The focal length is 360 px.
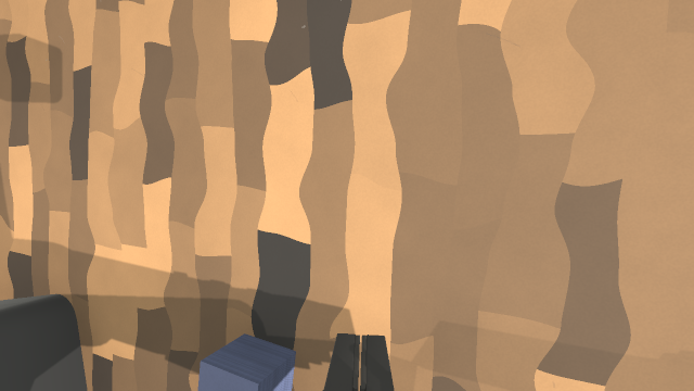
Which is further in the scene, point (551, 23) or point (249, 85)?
point (249, 85)

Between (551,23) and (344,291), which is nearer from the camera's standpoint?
(551,23)

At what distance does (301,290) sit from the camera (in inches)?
6.38

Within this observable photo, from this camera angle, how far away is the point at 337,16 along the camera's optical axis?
0.495 ft

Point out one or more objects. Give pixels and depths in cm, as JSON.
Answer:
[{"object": "block", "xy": [248, 367], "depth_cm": 14.7}]

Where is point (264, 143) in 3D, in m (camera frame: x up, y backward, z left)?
(0.024, -0.167, 0.038)

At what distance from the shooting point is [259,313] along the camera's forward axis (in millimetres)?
171

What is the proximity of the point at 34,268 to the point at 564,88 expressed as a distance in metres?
0.313

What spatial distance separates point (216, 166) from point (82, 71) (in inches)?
4.47

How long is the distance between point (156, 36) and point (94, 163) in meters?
0.083

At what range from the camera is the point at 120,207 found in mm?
204

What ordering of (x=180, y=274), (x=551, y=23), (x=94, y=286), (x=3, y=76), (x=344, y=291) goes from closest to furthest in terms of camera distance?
(x=551, y=23), (x=344, y=291), (x=180, y=274), (x=94, y=286), (x=3, y=76)

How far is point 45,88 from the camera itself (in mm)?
225

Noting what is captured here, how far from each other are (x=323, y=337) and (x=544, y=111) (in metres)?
0.125

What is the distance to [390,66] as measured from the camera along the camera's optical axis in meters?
0.143

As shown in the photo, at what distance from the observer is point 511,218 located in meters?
0.129

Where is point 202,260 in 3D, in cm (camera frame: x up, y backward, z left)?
(-3.3, -18.3, 7.4)

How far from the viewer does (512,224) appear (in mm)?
129
